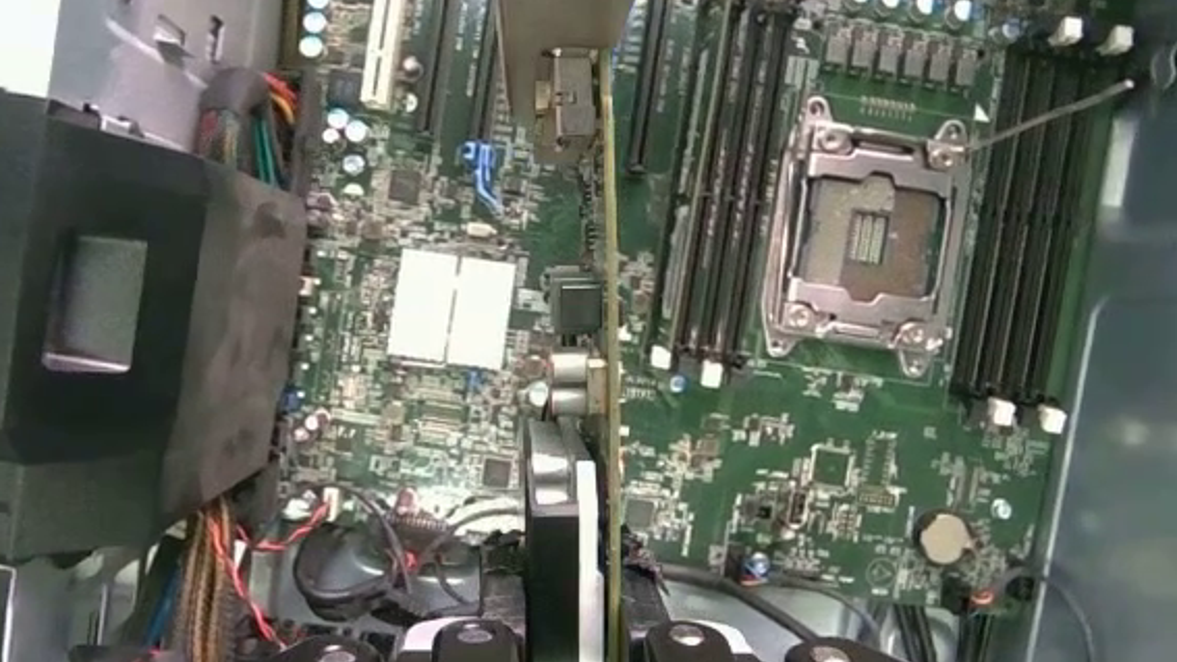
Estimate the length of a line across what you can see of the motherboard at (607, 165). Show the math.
True span ≈ 30.7 cm
Edges: (320, 124), (1089, 236)
Apparent span = sqrt((1089 - 320)^2 + (236 - 124)^2) = 777 px
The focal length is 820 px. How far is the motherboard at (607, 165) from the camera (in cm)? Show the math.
Depth = focal length * true span / apparent span = 820 * 30.7 / 777 = 32.4 cm
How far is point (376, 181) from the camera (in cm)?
31.7
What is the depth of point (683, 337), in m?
0.318
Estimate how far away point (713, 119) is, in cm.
31.5
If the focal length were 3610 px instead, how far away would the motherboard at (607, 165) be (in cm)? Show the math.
Depth = focal length * true span / apparent span = 3610 * 30.7 / 777 = 142.6 cm
